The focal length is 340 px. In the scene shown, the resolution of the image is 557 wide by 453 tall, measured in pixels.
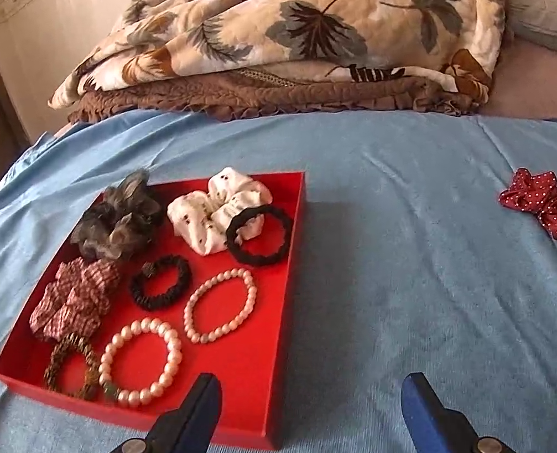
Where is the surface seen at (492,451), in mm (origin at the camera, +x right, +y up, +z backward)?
(52, -52, -57)

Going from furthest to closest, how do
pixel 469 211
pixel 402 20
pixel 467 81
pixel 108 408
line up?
pixel 467 81 > pixel 402 20 > pixel 469 211 > pixel 108 408

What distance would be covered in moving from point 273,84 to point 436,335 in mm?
460

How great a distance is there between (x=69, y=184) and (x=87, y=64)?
0.35m

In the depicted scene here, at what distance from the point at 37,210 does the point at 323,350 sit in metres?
0.46

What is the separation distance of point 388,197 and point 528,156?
24.0 centimetres

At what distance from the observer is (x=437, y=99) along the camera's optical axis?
49.3cm

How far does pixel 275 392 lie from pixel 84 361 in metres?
0.16

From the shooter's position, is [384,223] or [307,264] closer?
[307,264]

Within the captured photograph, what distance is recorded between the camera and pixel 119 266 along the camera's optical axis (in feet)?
0.90

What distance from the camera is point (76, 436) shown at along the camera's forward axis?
17.4cm

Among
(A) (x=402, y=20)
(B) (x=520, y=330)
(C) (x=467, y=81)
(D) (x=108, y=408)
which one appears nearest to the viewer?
(D) (x=108, y=408)

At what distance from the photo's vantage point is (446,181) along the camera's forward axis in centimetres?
33.7

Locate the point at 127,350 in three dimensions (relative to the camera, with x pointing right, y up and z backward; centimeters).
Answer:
(-11.5, -8.7, -22.5)

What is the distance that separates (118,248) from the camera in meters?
0.27

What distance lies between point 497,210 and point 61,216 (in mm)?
532

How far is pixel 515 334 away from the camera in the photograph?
0.19 meters

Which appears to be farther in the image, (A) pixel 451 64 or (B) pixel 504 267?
(A) pixel 451 64

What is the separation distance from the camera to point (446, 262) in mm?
253

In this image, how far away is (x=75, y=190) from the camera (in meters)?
0.44

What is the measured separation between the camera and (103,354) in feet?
0.71

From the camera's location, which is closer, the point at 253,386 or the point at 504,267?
the point at 253,386

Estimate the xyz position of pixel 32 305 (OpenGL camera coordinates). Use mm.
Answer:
(-222, -57, -240)
